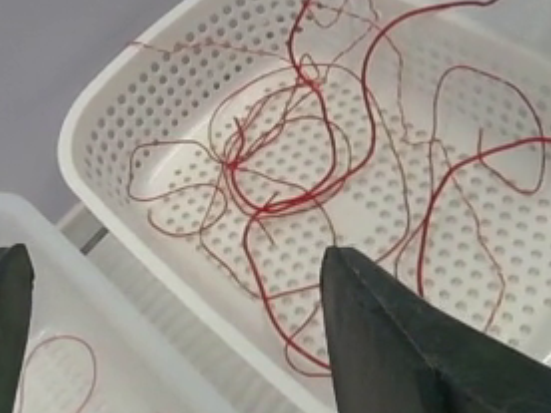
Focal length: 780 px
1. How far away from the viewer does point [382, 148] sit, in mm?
545
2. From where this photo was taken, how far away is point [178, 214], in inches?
21.9
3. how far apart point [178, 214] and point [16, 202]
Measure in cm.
12.5
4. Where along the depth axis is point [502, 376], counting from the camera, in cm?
8.7
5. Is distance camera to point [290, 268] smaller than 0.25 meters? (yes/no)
no
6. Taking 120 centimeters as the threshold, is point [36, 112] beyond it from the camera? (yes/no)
no
